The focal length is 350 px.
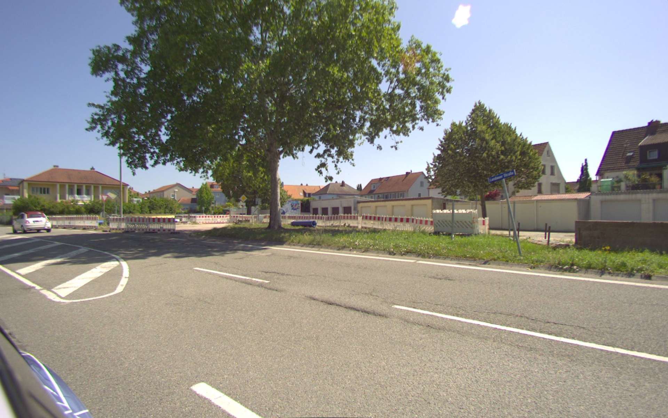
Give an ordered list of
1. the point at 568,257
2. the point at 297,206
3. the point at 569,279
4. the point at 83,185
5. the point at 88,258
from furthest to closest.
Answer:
the point at 83,185, the point at 297,206, the point at 88,258, the point at 568,257, the point at 569,279

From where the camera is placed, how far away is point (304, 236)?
14796 millimetres

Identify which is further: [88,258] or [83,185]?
[83,185]

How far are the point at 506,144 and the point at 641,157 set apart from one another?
3034 cm

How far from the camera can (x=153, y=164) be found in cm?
2071

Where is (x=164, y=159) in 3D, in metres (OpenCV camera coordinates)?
(-9.21, -2.65, 19.44)

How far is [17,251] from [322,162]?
619 inches

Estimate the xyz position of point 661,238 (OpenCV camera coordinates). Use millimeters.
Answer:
(8788, 785, 9166)

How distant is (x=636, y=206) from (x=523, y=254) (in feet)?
69.8

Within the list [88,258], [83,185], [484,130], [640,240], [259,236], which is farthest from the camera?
[83,185]

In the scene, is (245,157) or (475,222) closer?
(475,222)

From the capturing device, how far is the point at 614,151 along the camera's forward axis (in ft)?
138

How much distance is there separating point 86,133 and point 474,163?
1006 inches

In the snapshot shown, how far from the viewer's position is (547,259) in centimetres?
826

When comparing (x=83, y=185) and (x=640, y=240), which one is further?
(x=83, y=185)

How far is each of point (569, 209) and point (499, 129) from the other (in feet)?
28.7

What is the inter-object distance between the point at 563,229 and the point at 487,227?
13.1 metres

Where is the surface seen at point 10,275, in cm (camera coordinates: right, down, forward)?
(-798, 165, 870)

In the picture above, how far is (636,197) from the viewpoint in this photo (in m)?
23.2

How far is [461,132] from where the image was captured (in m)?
23.0

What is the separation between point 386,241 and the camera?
12.0m

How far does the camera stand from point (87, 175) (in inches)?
2585

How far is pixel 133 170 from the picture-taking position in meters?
21.1
